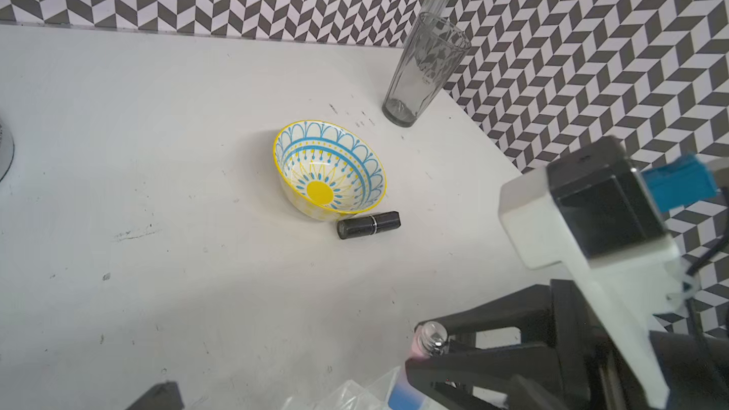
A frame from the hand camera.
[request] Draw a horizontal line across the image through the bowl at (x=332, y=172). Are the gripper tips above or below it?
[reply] below
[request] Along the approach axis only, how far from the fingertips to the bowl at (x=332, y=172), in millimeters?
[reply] 305
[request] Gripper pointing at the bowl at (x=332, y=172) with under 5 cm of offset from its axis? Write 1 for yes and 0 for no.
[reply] 0
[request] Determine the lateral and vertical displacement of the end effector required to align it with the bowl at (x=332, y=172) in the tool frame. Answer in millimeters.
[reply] 4 right; 66 down
